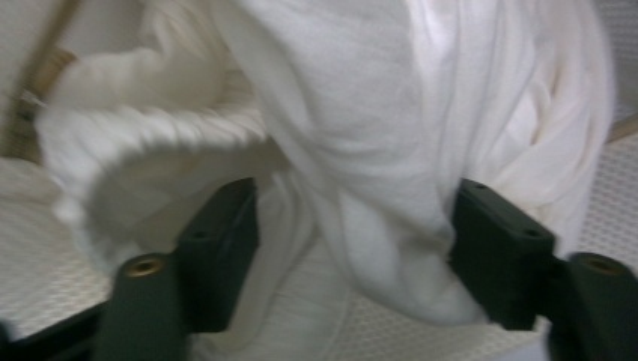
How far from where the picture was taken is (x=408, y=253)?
89mm

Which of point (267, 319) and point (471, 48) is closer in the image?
point (471, 48)

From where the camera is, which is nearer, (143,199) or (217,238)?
(217,238)

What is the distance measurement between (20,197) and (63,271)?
0.155 feet

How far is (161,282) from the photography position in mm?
60

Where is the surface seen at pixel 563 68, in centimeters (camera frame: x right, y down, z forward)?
(9.6, -4.4, 12.7)

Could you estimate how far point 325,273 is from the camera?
13.7 cm

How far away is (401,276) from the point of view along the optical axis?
0.285 feet

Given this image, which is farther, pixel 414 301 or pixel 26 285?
pixel 26 285

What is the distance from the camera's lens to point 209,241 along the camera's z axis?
0.068 metres

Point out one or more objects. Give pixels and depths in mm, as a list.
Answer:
- cloth (361,136): 73 mm

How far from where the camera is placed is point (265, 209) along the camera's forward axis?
0.412 feet

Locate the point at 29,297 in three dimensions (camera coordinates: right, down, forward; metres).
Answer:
(-0.120, 0.048, 0.134)

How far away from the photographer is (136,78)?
0.116 metres

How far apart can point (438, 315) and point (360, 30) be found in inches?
3.00

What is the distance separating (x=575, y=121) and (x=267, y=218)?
0.407ft

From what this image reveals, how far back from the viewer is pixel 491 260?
7.8 centimetres

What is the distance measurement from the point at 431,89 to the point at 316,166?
0.115ft
